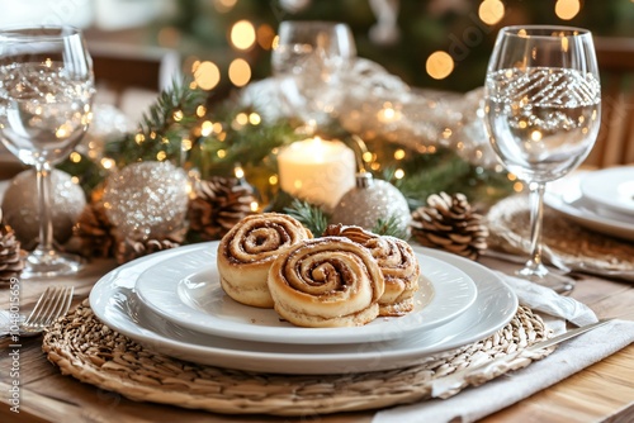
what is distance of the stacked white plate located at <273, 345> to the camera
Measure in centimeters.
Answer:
Approx. 89.7 cm
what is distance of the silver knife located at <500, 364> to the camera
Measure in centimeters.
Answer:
Approx. 90.3 cm
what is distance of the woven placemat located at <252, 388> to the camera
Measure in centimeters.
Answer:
Approx. 87.5 cm
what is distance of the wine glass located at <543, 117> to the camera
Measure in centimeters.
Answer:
Approx. 107.1 cm
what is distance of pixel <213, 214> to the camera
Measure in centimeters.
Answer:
Approx. 122.0 cm
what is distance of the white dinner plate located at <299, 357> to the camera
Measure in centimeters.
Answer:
Approx. 86.2 cm
